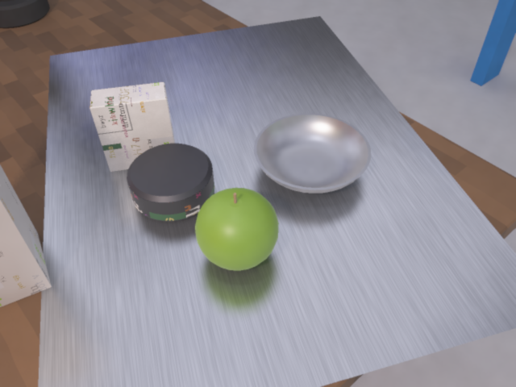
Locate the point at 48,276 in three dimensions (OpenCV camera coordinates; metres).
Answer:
(-0.186, 0.074, 0.423)

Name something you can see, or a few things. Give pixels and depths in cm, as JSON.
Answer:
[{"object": "can", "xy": [171, 181], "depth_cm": 45.7}]

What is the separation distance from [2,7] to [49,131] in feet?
0.98

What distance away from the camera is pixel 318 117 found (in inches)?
21.29

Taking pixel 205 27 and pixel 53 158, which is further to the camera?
pixel 205 27

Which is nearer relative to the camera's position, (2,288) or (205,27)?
(2,288)

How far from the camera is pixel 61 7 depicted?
801 millimetres

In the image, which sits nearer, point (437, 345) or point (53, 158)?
point (437, 345)

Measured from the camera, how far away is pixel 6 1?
0.74 m

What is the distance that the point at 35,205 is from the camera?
48.6cm

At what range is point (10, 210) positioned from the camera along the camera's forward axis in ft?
1.19

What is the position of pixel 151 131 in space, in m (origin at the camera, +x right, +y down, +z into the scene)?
(-0.110, -0.064, 0.490)

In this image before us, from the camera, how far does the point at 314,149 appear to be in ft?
1.75

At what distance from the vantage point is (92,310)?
0.40m

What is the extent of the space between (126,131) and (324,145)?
216 millimetres

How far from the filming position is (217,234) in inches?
15.14

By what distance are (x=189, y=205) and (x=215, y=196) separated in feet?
0.19

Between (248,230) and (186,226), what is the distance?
10.2 cm
